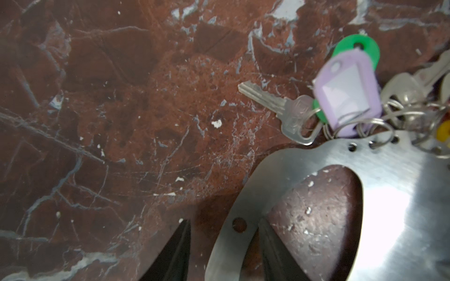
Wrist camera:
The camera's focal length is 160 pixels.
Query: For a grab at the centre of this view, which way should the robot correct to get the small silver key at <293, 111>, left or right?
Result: Right
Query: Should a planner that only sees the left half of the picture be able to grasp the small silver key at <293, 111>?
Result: No
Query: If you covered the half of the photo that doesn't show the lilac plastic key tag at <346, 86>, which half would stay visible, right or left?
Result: Right
